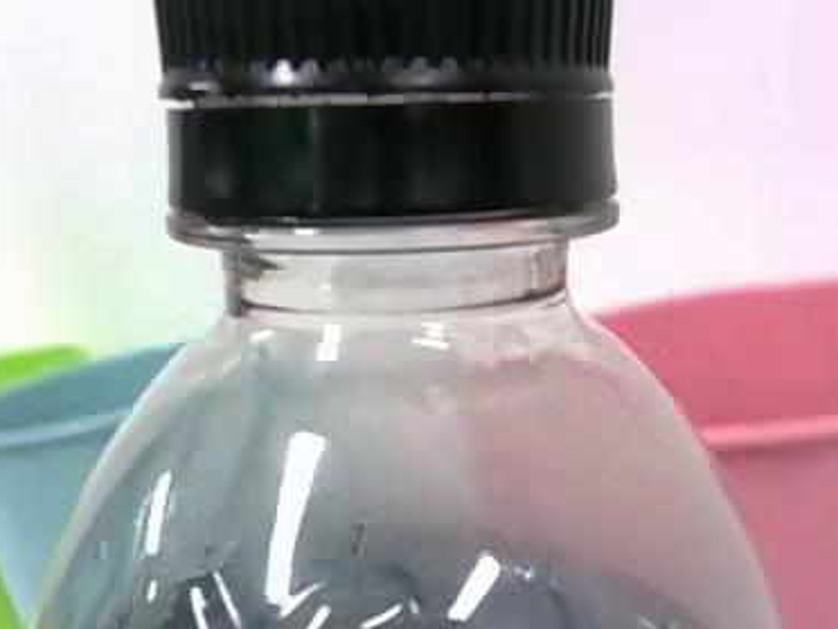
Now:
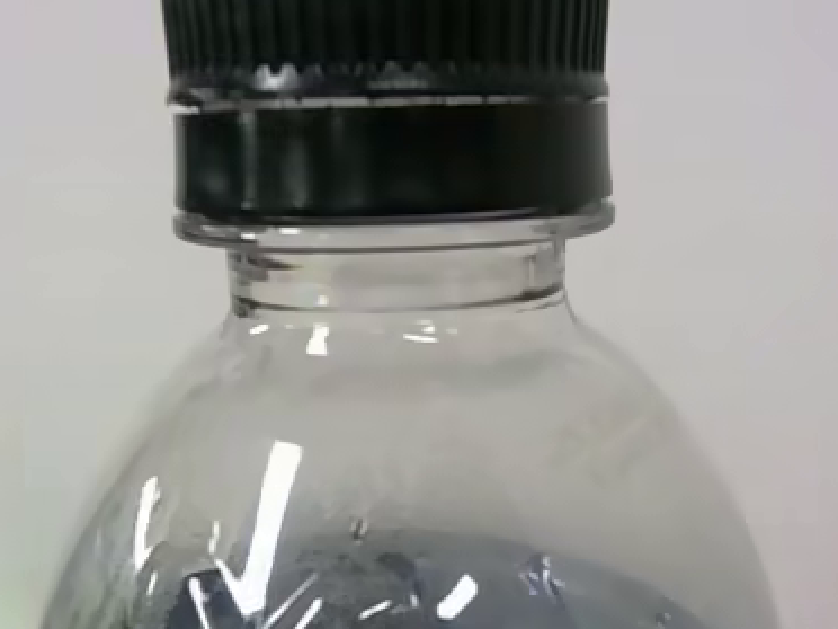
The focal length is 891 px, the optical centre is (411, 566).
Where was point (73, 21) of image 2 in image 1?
out of view
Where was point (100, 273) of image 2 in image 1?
out of view
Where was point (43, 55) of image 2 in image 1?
out of view
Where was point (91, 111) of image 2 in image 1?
out of view
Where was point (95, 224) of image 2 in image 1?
out of view
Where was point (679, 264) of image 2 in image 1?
out of view
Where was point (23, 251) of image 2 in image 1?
out of view
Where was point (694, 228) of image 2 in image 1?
out of view
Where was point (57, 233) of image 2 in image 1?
out of view
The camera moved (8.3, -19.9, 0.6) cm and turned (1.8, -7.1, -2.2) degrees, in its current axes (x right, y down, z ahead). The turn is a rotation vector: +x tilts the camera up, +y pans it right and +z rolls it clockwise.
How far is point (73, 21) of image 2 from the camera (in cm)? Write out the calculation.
Same point in image 1: out of view, so can't triangulate
Estimated depth ≈ 35.3 cm
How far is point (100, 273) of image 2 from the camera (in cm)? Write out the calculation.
Same point in image 1: out of view, so can't triangulate
Estimated depth ≈ 40.0 cm
